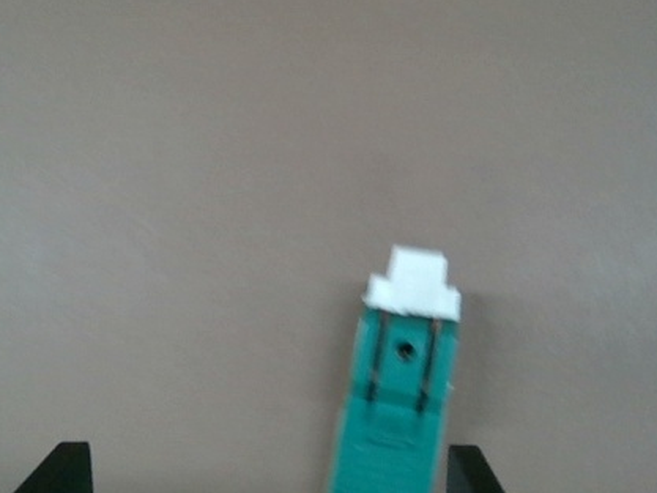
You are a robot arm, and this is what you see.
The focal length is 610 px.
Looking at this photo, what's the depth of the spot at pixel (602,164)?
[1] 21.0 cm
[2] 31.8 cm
2

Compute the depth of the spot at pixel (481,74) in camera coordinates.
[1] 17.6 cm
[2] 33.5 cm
2

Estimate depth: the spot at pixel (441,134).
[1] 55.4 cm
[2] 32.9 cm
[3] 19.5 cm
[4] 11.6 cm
2

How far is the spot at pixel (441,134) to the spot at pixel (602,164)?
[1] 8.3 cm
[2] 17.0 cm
1

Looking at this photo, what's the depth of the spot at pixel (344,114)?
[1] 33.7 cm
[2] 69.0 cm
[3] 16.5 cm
1

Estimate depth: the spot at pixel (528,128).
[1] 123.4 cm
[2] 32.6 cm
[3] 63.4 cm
2

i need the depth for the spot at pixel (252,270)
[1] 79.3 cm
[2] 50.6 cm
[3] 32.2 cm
3

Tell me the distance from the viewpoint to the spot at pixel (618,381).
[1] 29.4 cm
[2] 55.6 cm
1

